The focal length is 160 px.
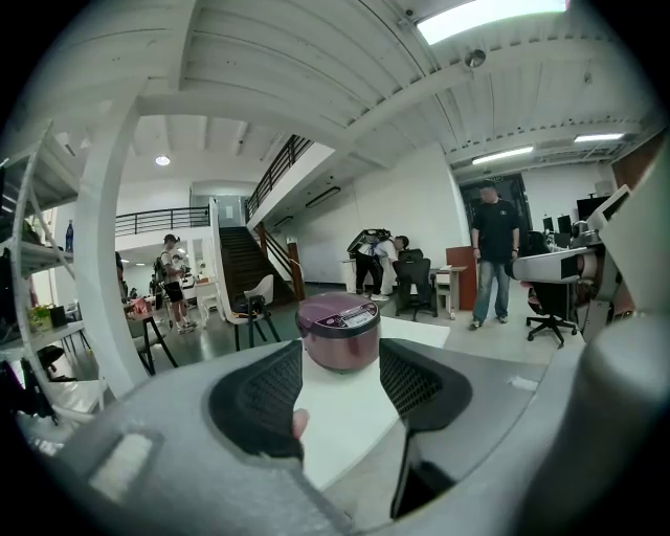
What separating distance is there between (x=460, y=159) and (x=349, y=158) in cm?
222.2

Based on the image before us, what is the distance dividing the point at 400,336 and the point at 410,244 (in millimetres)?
2383

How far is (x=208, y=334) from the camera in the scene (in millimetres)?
1974

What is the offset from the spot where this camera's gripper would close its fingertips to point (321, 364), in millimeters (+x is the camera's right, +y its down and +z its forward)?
(-56, 268, 337)

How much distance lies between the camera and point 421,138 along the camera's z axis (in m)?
2.000

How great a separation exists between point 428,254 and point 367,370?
8.321ft

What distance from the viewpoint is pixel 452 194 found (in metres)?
2.026

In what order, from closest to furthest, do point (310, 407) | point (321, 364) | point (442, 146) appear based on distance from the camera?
point (310, 407) < point (321, 364) < point (442, 146)

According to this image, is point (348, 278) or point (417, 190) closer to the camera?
point (417, 190)

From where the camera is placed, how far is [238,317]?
4.064ft

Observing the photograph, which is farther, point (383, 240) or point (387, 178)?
point (387, 178)

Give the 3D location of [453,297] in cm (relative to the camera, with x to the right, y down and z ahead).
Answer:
(172.1, 50.8, 198.8)

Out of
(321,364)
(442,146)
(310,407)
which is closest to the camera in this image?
(310,407)

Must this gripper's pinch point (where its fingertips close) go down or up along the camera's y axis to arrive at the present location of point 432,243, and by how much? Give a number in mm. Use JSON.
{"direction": "up", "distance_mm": 390}

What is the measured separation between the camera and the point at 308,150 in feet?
7.650

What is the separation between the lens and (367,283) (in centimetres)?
322.2

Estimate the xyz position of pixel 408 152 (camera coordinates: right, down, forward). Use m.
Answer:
(1.291, -2.008, 2.347)

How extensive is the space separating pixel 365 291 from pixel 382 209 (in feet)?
5.406

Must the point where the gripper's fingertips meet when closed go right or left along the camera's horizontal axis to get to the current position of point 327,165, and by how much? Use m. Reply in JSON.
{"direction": "left", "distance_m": 0.167}

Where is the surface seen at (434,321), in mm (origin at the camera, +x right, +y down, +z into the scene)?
(1393, 834, 1958)

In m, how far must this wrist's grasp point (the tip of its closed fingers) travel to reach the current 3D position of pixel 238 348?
1.886

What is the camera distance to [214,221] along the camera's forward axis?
241.7cm

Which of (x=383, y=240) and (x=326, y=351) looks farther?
(x=383, y=240)

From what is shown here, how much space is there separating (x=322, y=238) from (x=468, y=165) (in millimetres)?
4108

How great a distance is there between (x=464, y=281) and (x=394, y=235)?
1461 millimetres

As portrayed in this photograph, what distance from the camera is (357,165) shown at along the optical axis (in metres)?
2.813

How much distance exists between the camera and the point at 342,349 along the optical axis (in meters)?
0.402
